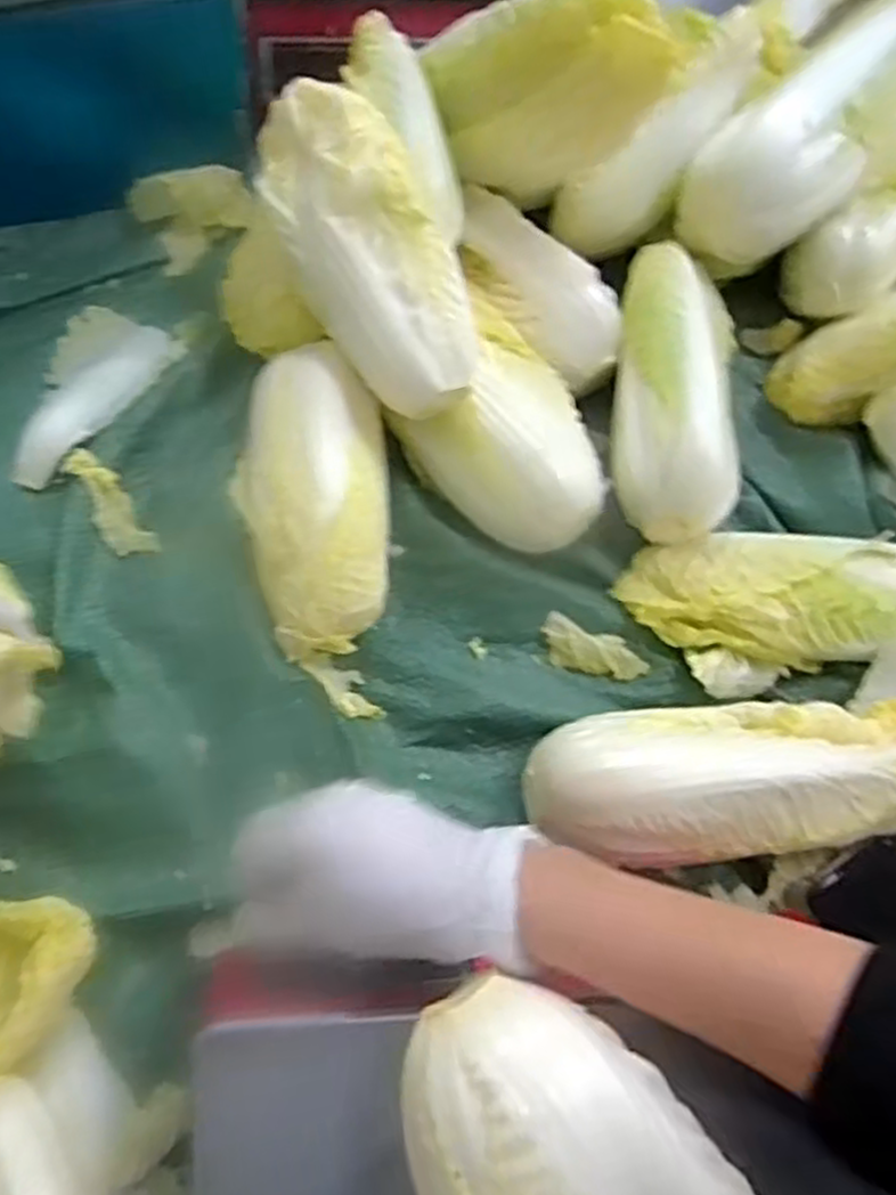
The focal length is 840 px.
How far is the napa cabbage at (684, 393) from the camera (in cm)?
53.1
